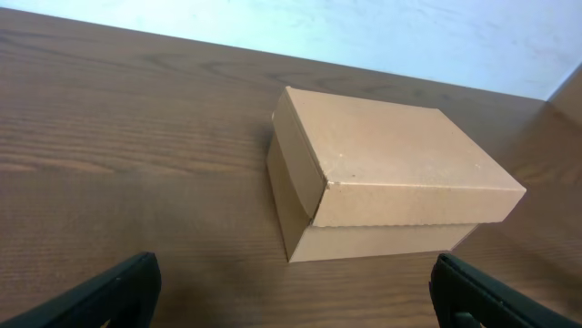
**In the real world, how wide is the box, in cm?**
It measures about 15.5 centimeters.

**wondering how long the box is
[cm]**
About 21.9 centimeters.

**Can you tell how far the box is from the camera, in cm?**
Maybe 20.7 centimeters.

